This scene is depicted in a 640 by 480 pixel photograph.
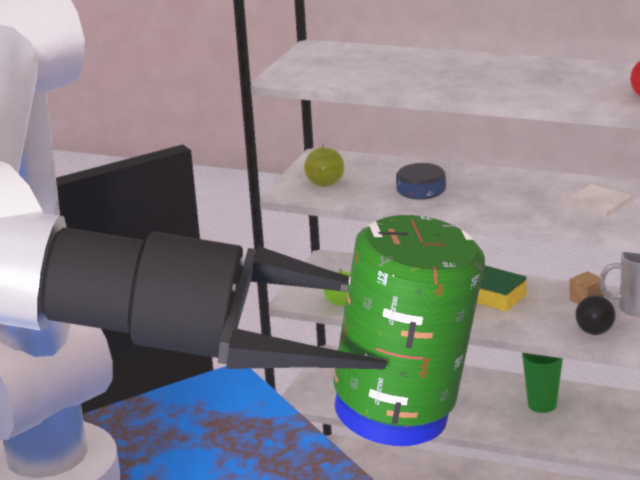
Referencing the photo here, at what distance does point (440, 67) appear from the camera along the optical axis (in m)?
2.556

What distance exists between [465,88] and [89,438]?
4.052 ft

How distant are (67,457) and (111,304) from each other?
454 millimetres

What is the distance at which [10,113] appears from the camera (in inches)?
41.59

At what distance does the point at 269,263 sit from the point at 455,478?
2.021 m

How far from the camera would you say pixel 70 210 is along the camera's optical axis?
152.3 centimetres

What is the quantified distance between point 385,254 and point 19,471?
57.4 centimetres

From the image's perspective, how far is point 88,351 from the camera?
4.303 ft

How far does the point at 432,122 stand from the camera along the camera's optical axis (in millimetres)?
4090

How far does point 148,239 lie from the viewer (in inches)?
36.60

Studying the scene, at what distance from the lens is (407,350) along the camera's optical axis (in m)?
0.904

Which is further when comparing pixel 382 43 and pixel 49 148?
pixel 382 43

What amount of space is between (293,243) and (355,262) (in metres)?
3.022

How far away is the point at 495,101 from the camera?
2.400 m

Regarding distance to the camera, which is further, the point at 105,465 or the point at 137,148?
the point at 137,148

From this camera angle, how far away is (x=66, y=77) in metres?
1.196

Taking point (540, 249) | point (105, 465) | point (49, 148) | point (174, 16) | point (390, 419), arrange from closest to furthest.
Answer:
point (390, 419)
point (49, 148)
point (105, 465)
point (540, 249)
point (174, 16)

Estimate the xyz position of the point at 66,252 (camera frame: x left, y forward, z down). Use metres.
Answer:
(0.154, 0.924, 0.008)

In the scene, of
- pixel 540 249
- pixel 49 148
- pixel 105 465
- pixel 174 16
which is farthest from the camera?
pixel 174 16

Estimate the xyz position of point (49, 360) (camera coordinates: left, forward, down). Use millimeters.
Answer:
(229, 1289, 102)

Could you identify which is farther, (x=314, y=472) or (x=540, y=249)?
(x=540, y=249)

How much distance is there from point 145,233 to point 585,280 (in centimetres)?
124.9

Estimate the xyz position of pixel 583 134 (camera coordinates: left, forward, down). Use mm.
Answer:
(-682, 3943, -273)
